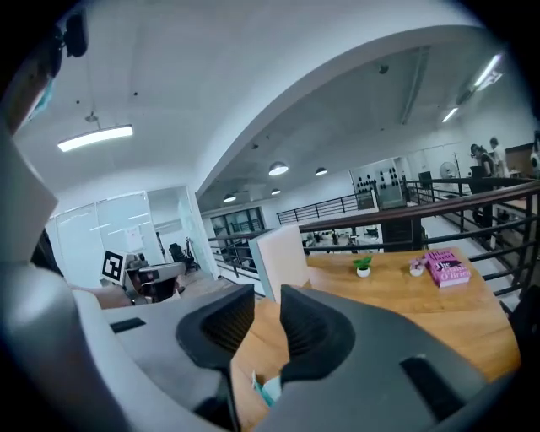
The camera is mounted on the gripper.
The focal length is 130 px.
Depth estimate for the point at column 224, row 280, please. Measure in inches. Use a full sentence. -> The estimated depth of the point at column 224, row 280 from the camera is 101.4 in.
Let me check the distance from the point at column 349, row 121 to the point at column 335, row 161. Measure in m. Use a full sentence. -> The distance separating the point at column 349, row 121 and the point at column 335, row 161 is roughly 1.820 m.
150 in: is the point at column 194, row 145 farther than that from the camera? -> no
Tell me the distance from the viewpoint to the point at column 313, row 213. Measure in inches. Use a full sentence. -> The point at column 313, row 213 has a depth from the camera of 236.8 in.
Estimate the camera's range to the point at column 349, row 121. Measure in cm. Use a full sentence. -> The z-distance from the camera to the point at column 349, row 121 is 278.8 cm.
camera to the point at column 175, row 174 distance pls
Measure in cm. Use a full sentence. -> The camera is separated from the point at column 175, row 174 by 227.6 cm.
